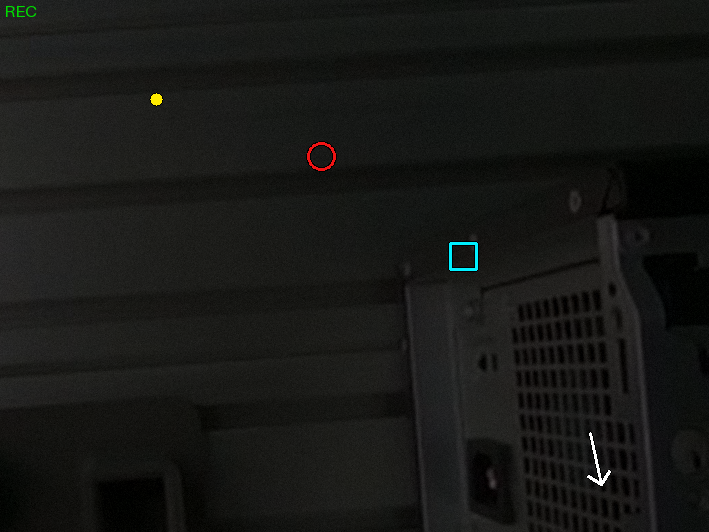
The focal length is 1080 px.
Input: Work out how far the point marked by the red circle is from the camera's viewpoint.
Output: 15.2 in.
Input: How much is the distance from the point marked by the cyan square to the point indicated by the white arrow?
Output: 3.0 in.
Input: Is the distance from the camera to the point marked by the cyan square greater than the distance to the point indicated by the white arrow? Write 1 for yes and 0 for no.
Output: 1
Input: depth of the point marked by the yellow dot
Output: 14.8 in.
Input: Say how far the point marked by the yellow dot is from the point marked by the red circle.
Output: 2.4 in.
